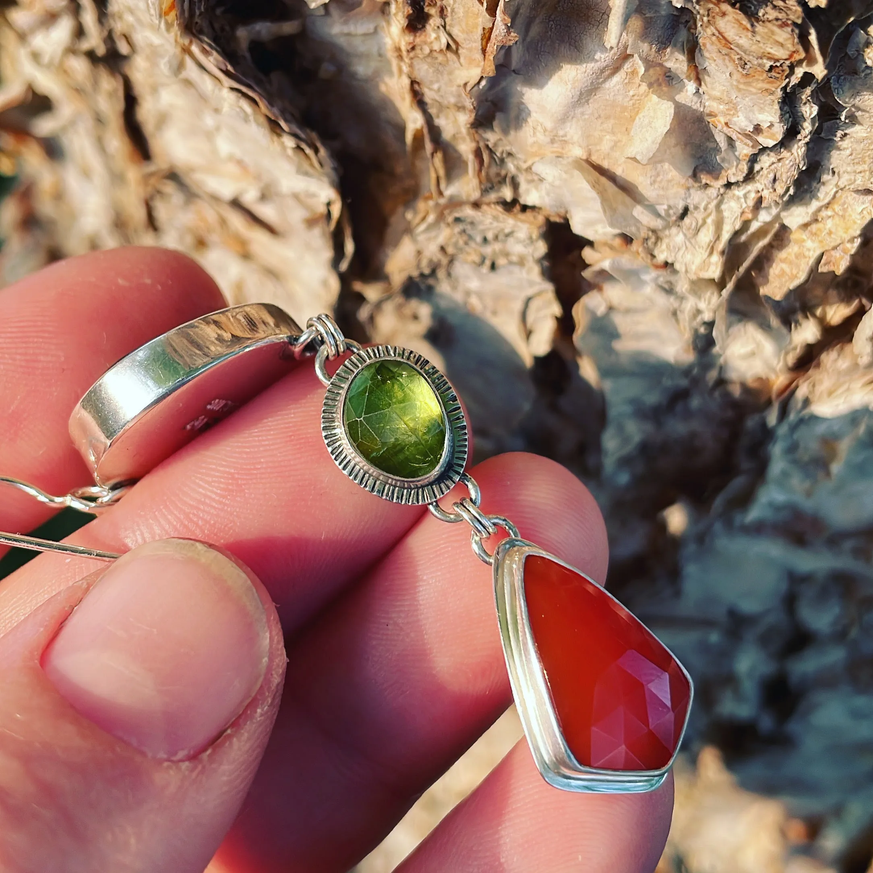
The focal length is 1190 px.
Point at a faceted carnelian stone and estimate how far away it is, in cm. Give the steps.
Pixel: (604, 672)
Edges: (534, 555), (660, 766)
Size in pixels = √((660 − 534)² + (766 − 555)²) = 246 px
Real size ≈ 2.0 cm
Depth = focal length × real size / size in pixels = 1190 × 2.0 / 246 = 9.7 cm
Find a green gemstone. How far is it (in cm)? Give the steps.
Pixel: (395, 419)
Edges: (368, 364), (422, 475)
Size in pixels = √((422 − 368)² + (475 − 364)²) = 123 px
Real size ≈ 1.1 cm
Depth = focal length × real size / size in pixels = 1190 × 1.1 / 123 = 10.6 cm
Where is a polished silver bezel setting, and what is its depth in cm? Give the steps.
Pixel: (538, 689)
Edges: (495, 553), (601, 793)
Size in pixels = √((601 − 495)² + (793 − 553)²) = 262 px
Real size ≈ 2.1 cm
Depth = focal length × real size / size in pixels = 1190 × 2.1 / 262 = 9.5 cm
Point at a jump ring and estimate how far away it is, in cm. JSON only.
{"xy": [481, 545], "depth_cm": 10.6}
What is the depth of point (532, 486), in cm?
11.0
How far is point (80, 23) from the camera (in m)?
0.12
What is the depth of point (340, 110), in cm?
11.6
